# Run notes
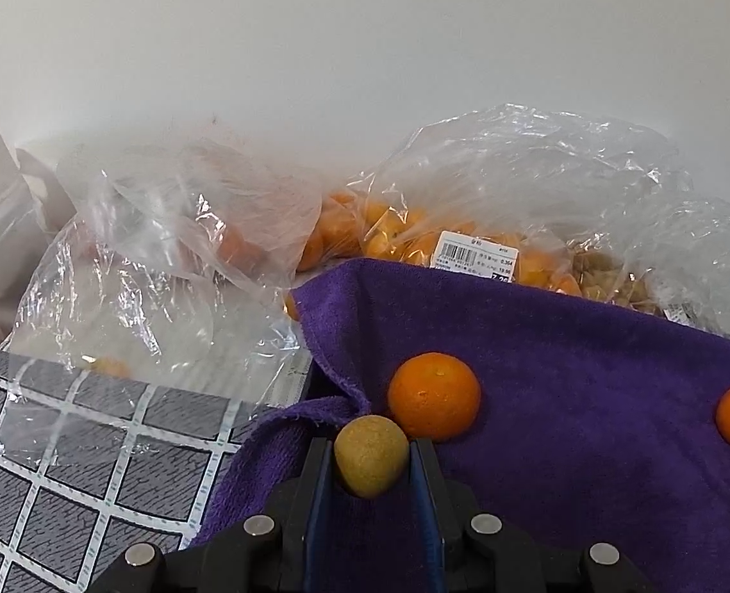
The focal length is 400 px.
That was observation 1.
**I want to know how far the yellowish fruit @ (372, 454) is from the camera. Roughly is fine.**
approx. 0.11m

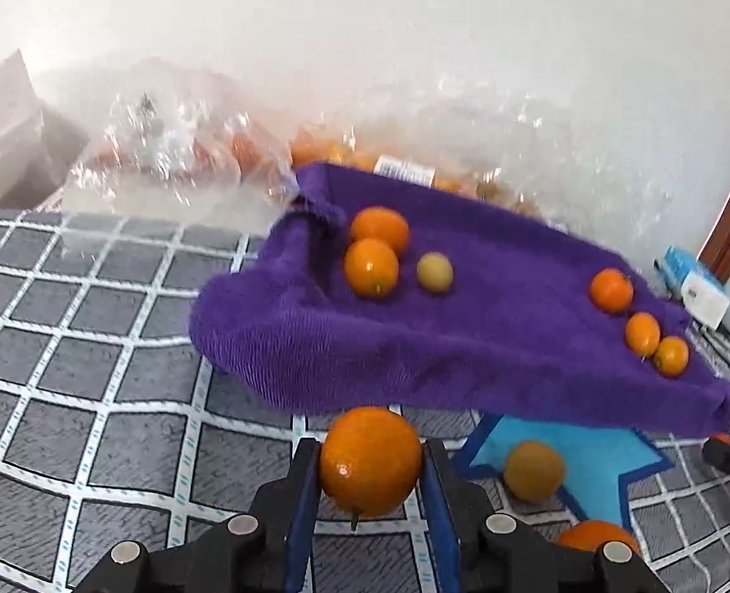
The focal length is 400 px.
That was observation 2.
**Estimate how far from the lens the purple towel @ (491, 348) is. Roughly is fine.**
approx. 0.17m

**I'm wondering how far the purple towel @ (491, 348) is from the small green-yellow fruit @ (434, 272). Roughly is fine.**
approx. 0.08m

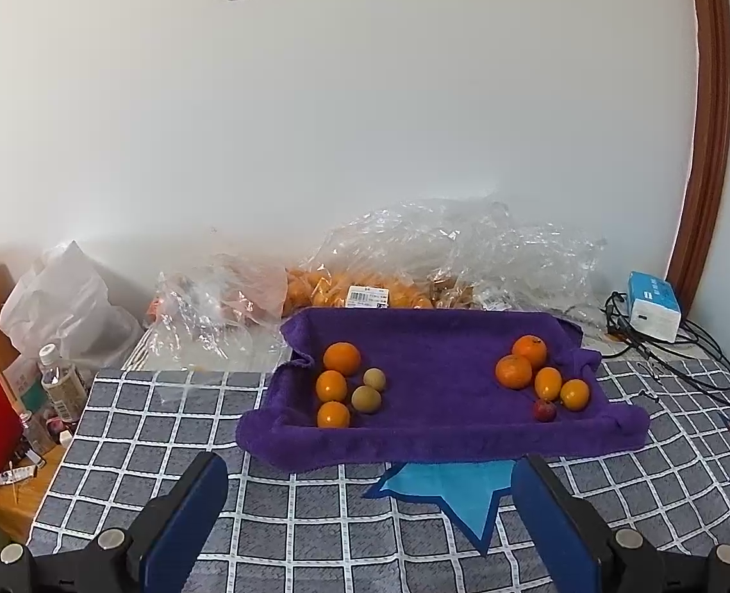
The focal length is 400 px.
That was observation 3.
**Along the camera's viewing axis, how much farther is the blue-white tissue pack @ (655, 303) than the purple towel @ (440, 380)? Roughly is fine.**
approx. 0.08m

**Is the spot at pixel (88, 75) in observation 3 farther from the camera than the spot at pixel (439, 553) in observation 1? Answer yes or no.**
yes

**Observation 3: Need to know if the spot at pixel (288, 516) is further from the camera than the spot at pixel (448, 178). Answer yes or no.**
no

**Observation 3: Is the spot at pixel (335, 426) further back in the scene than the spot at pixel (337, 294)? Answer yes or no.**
no

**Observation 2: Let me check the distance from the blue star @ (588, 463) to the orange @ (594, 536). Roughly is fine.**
approx. 0.07m

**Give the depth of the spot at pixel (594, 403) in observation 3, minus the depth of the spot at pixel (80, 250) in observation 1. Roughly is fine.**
0.17m

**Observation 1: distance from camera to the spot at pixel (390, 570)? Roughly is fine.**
approx. 0.11m

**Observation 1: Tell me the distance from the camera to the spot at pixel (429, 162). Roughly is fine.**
approx. 0.29m

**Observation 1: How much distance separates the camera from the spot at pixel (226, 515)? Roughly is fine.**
approx. 0.10m

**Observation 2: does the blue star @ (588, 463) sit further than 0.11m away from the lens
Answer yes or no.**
yes

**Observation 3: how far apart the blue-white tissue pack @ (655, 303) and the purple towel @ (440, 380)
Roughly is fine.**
approx. 0.39m

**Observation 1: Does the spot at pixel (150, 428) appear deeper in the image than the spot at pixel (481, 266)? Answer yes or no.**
no

